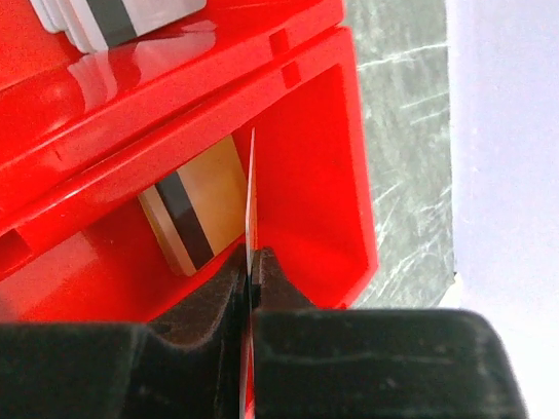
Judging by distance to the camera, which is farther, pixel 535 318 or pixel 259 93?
pixel 535 318

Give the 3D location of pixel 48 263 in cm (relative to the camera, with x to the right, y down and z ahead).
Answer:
(-9.2, 2.2, 15.9)

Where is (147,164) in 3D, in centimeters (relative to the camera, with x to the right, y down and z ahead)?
(-3.2, -1.1, 9.6)

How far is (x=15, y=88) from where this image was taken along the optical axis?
0.429 ft

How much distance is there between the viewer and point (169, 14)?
15.3cm

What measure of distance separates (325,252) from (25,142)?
13.9 centimetres

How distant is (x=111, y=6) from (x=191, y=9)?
33 mm

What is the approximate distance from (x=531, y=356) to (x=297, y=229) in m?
0.486

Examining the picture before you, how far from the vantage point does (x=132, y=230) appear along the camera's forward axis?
0.179 m

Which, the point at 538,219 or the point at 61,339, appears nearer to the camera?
the point at 61,339

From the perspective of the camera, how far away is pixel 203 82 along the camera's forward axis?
0.334 feet

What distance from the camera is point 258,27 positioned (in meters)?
0.118

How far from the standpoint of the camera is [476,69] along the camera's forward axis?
1.270ft

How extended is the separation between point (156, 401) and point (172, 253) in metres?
0.155

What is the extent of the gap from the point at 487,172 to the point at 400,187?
14.2 centimetres

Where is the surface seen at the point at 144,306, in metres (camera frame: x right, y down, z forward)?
(-0.065, 0.047, 0.194)

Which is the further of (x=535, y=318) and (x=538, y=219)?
(x=535, y=318)

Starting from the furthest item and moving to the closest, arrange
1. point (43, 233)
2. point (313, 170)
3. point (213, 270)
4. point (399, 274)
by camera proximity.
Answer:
point (399, 274) > point (213, 270) > point (313, 170) > point (43, 233)

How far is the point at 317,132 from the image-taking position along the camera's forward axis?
157mm

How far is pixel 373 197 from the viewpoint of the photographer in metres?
0.342

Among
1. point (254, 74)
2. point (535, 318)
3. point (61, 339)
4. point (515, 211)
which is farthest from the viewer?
point (535, 318)

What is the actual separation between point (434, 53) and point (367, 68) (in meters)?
0.105

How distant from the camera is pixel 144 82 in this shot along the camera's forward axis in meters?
0.092
